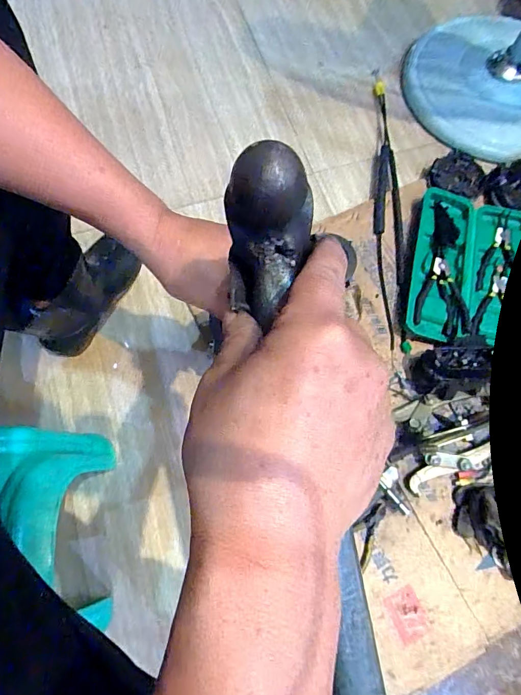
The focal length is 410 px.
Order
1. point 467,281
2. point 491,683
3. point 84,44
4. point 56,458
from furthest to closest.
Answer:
point 84,44 → point 467,281 → point 491,683 → point 56,458

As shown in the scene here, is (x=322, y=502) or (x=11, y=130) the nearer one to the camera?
(x=322, y=502)

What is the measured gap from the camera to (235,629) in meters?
0.116

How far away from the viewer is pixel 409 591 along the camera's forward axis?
0.584 metres

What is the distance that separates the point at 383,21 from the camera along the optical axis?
3.315 ft

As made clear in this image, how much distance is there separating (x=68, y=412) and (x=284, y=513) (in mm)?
628

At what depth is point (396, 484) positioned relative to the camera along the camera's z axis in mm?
626

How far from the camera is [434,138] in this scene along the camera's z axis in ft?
2.907

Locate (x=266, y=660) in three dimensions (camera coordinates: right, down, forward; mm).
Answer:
(2, 87, 114)

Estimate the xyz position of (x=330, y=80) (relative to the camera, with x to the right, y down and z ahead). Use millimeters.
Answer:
(163, -622, 956)

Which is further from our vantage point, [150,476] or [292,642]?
[150,476]

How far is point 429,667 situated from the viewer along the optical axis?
551mm

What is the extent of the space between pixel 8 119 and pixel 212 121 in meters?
0.711

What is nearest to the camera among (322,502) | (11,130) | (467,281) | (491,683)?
(322,502)

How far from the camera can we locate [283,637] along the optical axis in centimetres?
11.9

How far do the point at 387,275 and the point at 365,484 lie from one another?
655 mm

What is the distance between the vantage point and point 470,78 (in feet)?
2.943

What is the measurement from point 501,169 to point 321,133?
37.9cm

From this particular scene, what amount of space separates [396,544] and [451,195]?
0.637m

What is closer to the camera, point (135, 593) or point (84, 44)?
point (135, 593)

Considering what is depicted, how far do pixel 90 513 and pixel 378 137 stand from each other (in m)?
0.920

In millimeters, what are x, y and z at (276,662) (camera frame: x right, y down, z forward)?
(5, 89, 115)

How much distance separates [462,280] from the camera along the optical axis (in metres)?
0.716
